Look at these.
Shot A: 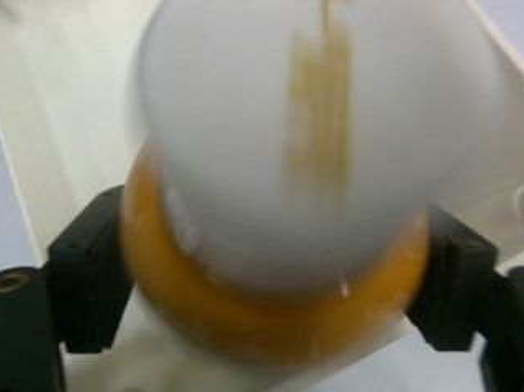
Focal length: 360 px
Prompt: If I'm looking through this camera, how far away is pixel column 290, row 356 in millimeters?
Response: 62 millimetres

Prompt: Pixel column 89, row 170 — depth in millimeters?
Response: 200 millimetres

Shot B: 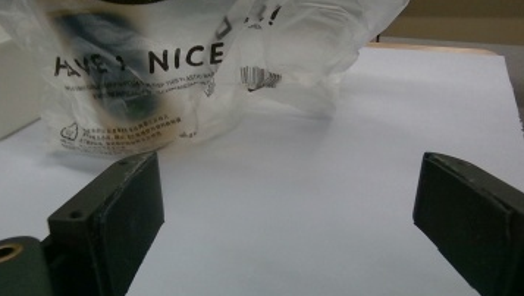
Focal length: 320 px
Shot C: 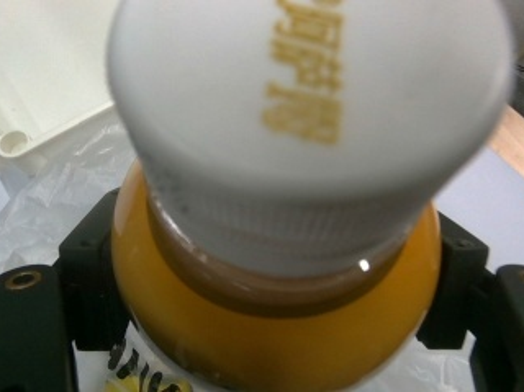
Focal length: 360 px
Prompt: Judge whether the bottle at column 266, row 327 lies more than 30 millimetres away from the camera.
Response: Yes

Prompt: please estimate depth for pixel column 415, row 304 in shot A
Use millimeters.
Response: 83 millimetres

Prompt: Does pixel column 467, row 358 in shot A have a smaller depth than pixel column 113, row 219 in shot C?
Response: No

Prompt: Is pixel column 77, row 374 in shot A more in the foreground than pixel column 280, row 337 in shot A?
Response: No

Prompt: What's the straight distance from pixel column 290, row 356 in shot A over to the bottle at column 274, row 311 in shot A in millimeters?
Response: 8 millimetres

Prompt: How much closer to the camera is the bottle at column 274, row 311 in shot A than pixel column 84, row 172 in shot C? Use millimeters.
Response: 133 millimetres

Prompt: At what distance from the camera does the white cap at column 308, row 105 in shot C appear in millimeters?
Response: 41 millimetres

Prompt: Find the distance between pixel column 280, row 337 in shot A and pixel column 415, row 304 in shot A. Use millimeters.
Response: 38 millimetres

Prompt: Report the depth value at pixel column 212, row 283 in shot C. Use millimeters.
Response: 60 millimetres

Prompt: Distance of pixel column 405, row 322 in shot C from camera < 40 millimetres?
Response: No

